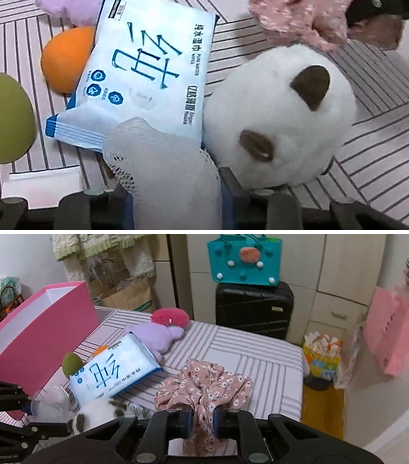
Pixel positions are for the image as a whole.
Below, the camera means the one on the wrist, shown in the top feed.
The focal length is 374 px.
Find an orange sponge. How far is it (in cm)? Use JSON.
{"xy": [67, 56], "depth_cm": 22.4}
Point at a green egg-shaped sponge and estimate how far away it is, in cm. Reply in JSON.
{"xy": [2, 118], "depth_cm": 18.6}
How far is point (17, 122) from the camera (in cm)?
19.1
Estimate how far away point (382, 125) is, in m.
0.240
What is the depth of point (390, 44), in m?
0.211
